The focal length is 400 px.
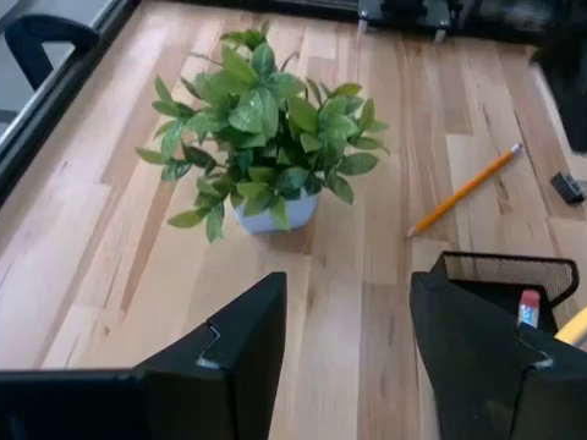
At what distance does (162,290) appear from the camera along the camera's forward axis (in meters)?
0.32

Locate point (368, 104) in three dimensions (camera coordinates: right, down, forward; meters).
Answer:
(0.055, -0.084, 0.285)

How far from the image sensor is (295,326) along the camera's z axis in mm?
303

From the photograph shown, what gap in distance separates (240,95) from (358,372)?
205 millimetres

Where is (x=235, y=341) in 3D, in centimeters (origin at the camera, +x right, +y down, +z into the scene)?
(-1.0, 2.0, 6.7)

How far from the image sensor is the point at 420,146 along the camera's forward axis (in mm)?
417

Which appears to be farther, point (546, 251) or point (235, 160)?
point (546, 251)

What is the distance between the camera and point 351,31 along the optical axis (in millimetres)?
538

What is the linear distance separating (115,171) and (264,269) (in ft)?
0.58

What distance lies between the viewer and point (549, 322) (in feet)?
1.00

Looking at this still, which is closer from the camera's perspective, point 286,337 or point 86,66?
point 286,337

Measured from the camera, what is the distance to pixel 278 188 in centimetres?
25.6

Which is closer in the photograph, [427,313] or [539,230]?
[427,313]

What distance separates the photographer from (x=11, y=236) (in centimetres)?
34.3

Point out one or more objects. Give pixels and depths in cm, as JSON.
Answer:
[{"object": "orange pencil", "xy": [464, 190], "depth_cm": 38.0}]

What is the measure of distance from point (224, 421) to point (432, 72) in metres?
0.52

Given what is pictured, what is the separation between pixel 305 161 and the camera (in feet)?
0.90

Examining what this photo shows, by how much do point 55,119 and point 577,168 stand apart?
55.0 cm
